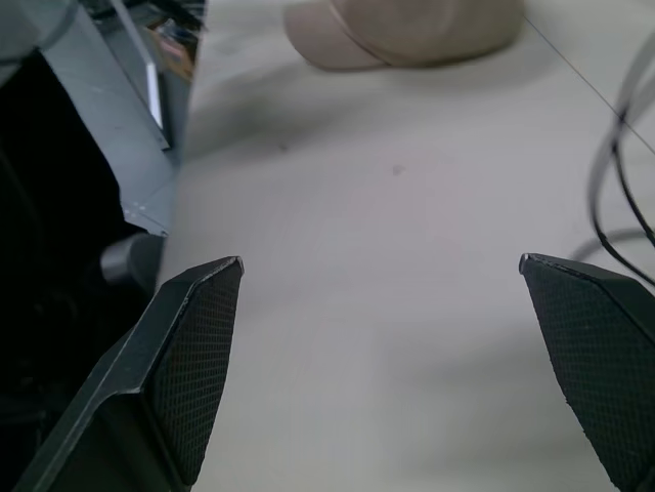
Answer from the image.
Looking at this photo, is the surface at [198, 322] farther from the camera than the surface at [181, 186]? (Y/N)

N

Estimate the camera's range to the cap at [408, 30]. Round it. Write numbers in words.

Thirty-nine centimetres

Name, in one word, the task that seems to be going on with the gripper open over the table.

Grasping

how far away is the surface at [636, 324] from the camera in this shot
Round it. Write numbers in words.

Six centimetres

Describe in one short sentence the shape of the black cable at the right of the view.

It curves into a loose loop.

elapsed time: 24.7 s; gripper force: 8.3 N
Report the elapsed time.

24.7 s

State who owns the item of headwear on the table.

I can't tell from the photo who owns it.

